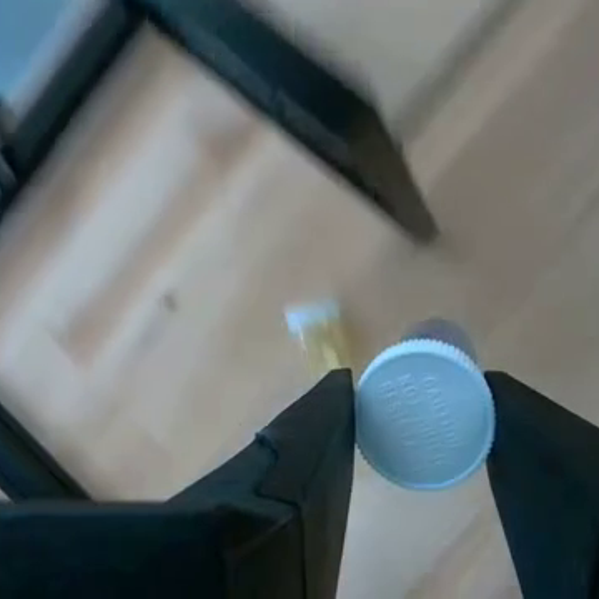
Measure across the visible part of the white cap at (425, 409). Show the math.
True span ≈ 2.6 cm
Edges: (425, 340), (425, 488)
Span in pixels = 488 − 340 = 148 px
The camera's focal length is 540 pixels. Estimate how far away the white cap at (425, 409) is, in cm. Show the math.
Distance = focal length × true span / span in pixels = 540 × 2.6 / 148 = 9.5 cm
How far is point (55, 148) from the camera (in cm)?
31.5
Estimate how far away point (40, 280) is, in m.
0.32
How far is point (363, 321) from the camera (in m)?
0.28
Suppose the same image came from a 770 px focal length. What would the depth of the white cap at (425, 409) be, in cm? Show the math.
Distance = focal length × true span / span in pixels = 770 × 2.6 / 148 = 13.5 cm
